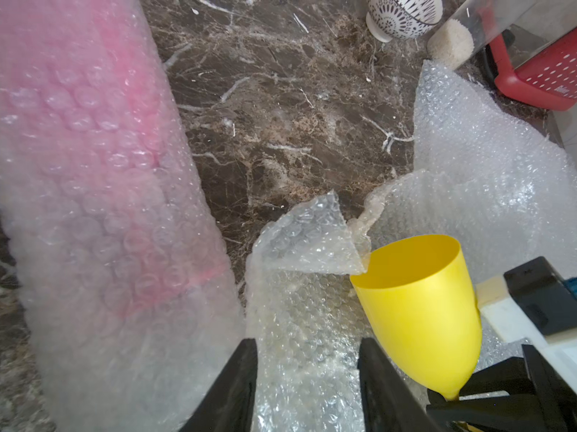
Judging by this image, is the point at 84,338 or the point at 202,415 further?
the point at 84,338

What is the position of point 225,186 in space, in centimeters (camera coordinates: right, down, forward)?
(-5.3, -2.4, 21.5)

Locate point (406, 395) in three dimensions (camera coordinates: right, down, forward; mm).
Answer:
(33, 47, 65)

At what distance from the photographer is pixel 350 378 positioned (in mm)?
215

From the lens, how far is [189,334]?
11.6 cm

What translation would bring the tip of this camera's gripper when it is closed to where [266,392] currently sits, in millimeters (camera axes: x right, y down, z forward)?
(-24, 78, 95)

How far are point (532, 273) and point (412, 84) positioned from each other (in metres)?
0.298

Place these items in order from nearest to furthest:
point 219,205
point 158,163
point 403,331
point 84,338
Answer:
1. point 84,338
2. point 158,163
3. point 403,331
4. point 219,205

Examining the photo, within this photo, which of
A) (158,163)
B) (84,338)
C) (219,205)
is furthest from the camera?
(219,205)

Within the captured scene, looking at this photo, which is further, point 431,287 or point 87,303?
point 431,287

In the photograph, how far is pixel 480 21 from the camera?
315mm

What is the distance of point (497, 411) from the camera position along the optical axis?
15.2 cm

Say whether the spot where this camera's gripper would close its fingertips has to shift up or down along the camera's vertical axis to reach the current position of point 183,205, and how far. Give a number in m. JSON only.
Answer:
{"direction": "up", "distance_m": 0.055}

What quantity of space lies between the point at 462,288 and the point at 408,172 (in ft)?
0.606

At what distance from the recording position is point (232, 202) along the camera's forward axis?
21.4cm

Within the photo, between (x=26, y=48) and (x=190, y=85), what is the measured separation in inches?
5.03

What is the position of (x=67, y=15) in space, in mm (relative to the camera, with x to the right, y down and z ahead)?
(-98, -84, 116)

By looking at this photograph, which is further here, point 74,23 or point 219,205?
point 219,205

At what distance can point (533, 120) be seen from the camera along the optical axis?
45.9cm

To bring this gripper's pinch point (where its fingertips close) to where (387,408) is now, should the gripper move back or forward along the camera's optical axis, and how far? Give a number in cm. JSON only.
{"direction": "back", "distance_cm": 3.1}

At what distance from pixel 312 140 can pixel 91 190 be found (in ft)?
0.642

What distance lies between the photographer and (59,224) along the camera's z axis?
0.102 metres

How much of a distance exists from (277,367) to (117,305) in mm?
137

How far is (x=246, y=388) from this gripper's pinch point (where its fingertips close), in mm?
25

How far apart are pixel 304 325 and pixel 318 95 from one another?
22.7 centimetres

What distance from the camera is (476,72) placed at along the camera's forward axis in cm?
41.5

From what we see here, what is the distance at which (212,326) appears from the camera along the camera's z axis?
0.125 m
